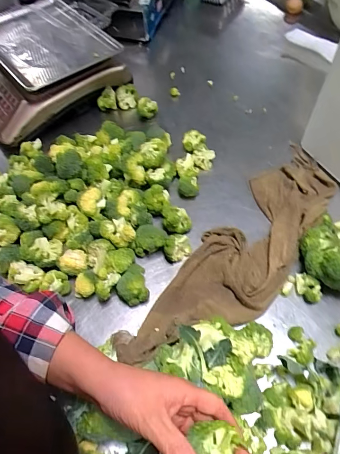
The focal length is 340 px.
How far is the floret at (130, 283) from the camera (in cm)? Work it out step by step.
Opposite edges: (132, 264), (132, 307)
Actual size ≈ 7.0 cm
Apparent size = 307 − 264 = 43 px
Depth = focal length × actual size / apparent size = 340 × 7.0 / 43 = 55.3 cm
